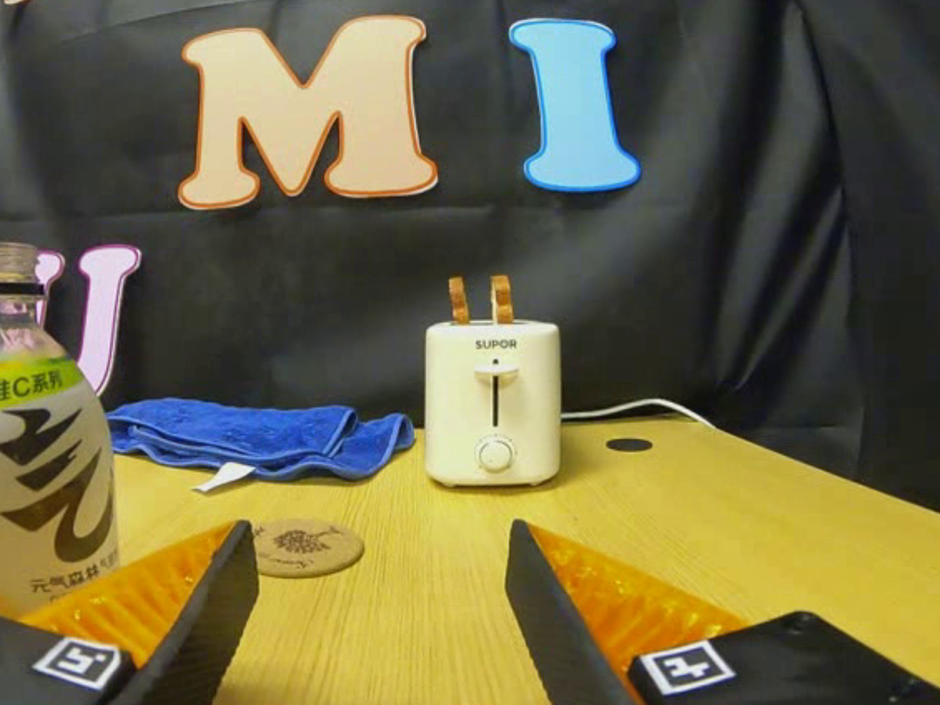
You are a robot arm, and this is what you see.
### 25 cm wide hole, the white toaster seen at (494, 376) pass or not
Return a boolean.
True

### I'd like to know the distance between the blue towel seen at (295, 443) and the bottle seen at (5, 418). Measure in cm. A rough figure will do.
Roughly 49 cm.

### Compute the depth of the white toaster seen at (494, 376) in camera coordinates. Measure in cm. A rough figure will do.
Roughly 45 cm.

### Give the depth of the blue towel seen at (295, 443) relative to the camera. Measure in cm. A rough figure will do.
Roughly 59 cm.

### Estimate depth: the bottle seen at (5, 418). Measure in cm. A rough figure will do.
Roughly 12 cm.

